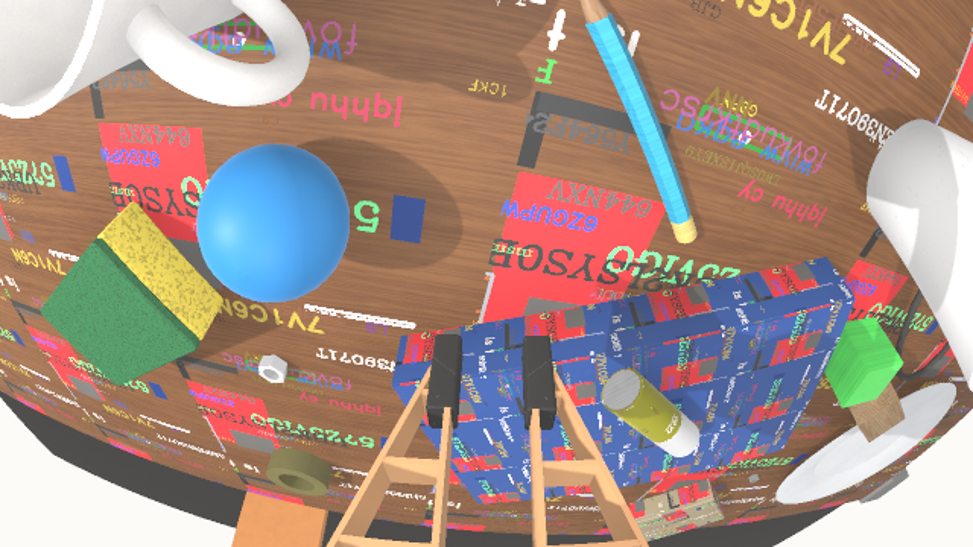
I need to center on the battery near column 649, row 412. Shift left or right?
Right

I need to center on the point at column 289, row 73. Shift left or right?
Left

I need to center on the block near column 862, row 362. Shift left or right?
Right

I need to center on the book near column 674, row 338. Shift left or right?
Right

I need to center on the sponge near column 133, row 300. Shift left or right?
Left

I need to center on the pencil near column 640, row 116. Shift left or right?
Right

